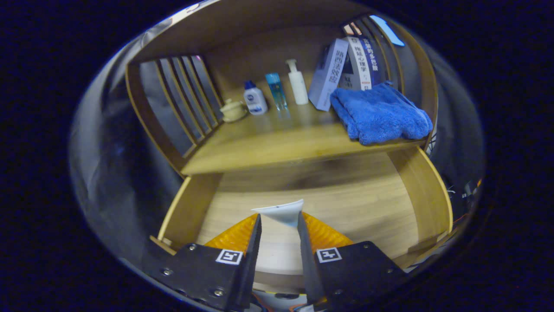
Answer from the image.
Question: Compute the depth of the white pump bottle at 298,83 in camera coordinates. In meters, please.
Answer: Approximately 0.368 m

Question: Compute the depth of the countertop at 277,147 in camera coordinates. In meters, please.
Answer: Approximately 0.256 m

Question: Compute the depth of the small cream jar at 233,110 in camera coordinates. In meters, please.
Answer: Approximately 0.412 m

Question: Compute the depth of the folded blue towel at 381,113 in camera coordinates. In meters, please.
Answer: Approximately 0.161 m

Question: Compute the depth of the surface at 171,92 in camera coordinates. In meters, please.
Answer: Approximately 0.231 m

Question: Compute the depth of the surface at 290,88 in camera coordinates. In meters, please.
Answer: Approximately 0.433 m

